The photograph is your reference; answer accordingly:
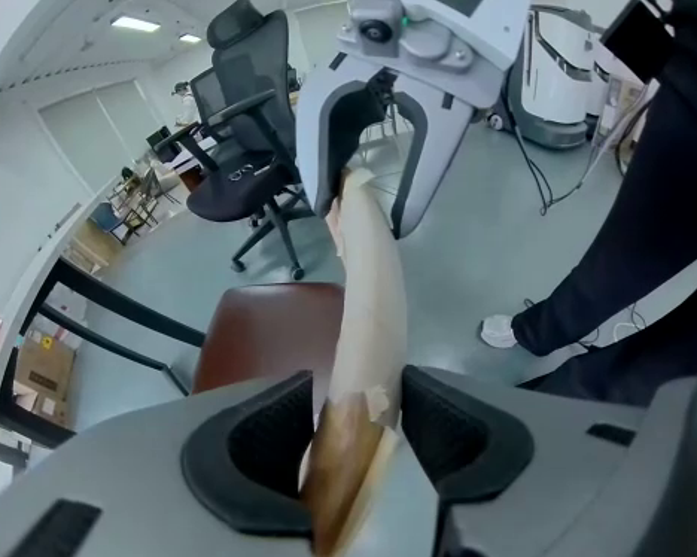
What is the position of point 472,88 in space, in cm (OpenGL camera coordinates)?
(7.2, 11.0, -9.4)

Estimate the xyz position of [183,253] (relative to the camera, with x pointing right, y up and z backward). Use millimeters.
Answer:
(-1282, 178, -1525)

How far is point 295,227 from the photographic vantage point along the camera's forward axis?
1.32m

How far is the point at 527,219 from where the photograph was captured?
96.0 centimetres

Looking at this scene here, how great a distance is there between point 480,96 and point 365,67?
0.07m

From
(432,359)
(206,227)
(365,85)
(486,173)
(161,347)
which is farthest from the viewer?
(206,227)

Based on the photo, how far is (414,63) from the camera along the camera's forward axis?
0.319 ft

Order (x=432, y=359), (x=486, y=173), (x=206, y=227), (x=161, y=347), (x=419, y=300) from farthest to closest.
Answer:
1. (x=206, y=227)
2. (x=486, y=173)
3. (x=161, y=347)
4. (x=419, y=300)
5. (x=432, y=359)

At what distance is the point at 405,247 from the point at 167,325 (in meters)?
1.01

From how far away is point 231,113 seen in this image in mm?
496

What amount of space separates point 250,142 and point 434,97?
4.012 feet

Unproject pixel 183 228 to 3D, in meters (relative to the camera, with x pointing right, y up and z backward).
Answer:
(-1.515, 0.442, -1.776)

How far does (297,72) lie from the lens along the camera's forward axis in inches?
172.50

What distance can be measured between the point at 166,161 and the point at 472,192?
18.553 ft

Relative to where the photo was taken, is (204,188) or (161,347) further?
(161,347)

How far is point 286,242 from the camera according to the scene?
107.1cm

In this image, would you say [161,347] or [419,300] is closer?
[419,300]

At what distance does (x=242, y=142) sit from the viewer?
1.04 metres

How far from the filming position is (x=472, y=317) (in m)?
0.79

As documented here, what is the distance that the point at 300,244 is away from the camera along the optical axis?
1222mm

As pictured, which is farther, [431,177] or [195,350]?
[195,350]

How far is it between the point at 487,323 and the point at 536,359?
235 millimetres

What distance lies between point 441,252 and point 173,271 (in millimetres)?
1790
